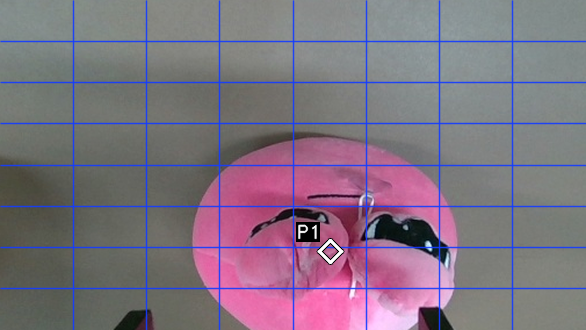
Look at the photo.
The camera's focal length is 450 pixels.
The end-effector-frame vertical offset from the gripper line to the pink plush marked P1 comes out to 0.4 inches up.
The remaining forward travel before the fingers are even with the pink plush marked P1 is 1.7 inches.
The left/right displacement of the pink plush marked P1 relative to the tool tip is 0.7 inches right.
